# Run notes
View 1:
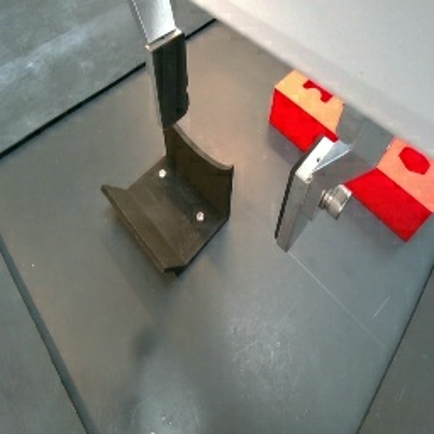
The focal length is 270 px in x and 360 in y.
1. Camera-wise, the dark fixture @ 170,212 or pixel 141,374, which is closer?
pixel 141,374
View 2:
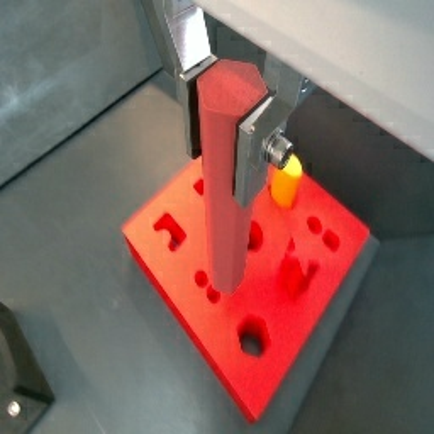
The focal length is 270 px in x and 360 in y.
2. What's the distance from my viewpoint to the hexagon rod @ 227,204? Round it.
~15 cm
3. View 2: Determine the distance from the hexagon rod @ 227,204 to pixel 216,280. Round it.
~8 cm
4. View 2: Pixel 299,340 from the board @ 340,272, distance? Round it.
~8 cm
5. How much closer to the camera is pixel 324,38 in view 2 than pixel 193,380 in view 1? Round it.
19 cm
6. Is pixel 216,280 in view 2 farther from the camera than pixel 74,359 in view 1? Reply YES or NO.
NO
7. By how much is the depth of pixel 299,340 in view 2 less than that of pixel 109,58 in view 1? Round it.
18 cm
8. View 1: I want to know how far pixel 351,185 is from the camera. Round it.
~36 cm
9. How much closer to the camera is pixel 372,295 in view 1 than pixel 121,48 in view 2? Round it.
23 cm
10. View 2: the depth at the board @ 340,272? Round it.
~31 cm
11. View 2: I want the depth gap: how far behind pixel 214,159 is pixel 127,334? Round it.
~20 cm
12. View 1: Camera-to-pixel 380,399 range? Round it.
~25 cm
